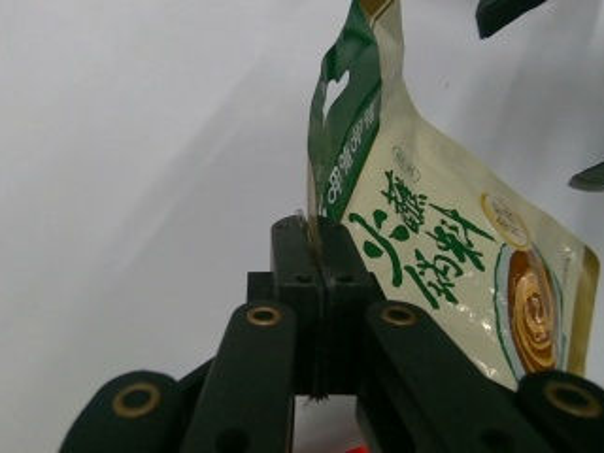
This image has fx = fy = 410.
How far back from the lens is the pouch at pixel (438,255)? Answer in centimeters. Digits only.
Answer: 16
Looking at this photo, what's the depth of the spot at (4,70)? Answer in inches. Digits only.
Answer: 9
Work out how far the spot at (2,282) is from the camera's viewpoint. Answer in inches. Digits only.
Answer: 7
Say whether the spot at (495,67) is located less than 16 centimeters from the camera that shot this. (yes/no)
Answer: no
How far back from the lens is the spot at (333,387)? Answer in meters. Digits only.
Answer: 0.08
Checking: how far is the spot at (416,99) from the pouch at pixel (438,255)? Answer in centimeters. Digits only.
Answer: 13
